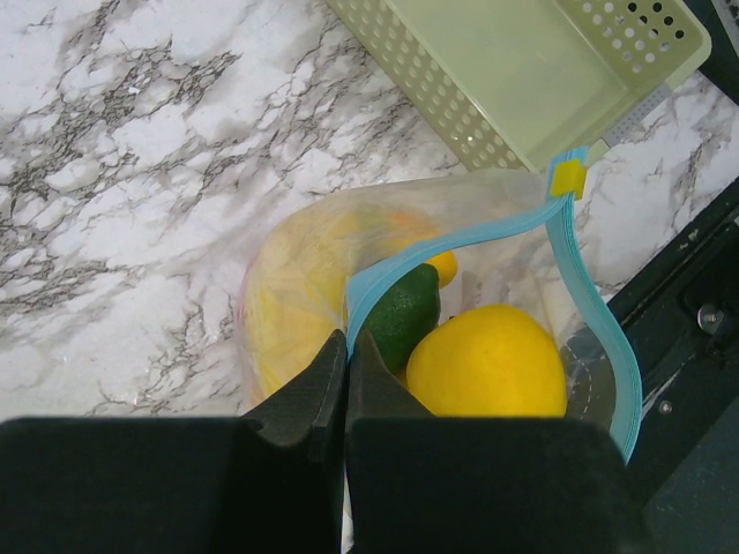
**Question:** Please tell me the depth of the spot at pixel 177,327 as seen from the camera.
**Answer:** Estimated at 35.2 centimetres.

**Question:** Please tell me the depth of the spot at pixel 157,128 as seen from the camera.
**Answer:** Estimated at 36.6 centimetres.

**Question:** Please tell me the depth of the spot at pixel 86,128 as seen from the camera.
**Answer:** Estimated at 35.7 centimetres.

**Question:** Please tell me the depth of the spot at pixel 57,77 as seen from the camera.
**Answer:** Estimated at 35.7 centimetres.

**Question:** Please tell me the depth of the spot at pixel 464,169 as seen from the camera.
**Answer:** Estimated at 40.8 centimetres.

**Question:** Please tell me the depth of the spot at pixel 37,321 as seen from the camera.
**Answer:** Estimated at 33.5 centimetres.

